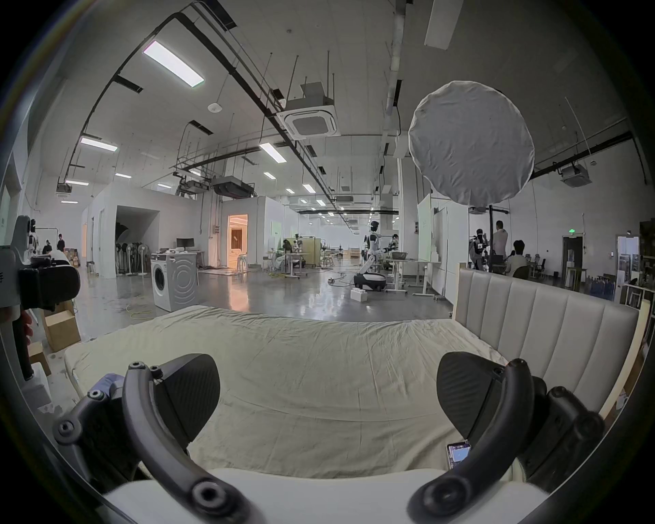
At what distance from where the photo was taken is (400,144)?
12.459 ft

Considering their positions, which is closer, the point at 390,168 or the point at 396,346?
the point at 396,346

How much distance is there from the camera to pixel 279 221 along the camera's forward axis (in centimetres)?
796.5

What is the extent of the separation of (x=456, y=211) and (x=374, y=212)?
16.297 ft

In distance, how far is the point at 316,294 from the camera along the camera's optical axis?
12.876 ft

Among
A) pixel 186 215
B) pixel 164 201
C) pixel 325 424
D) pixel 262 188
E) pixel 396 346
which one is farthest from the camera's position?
pixel 262 188

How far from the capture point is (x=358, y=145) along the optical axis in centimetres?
648.2

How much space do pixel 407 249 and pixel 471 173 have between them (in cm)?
497.9

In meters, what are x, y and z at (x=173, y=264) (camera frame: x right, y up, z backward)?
(-2.125, -0.031, -2.131)

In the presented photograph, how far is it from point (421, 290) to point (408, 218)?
2603mm

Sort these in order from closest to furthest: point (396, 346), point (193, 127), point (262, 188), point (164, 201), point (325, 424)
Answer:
point (325, 424) < point (396, 346) < point (193, 127) < point (164, 201) < point (262, 188)

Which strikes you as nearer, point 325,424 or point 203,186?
point 325,424

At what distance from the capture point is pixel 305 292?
405.8cm

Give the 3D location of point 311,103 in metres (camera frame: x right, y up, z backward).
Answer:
(-0.270, 2.680, -2.556)

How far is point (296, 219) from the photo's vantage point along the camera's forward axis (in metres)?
7.998

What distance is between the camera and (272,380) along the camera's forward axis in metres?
0.572

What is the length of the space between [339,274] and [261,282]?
251.3 cm

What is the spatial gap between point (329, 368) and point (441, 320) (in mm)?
843

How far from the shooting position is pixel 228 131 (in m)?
5.210

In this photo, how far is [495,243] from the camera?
3199 mm

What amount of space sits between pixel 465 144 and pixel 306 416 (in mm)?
1466

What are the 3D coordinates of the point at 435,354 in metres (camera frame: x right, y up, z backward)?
(0.473, -0.407, -0.700)

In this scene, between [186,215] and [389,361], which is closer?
[389,361]
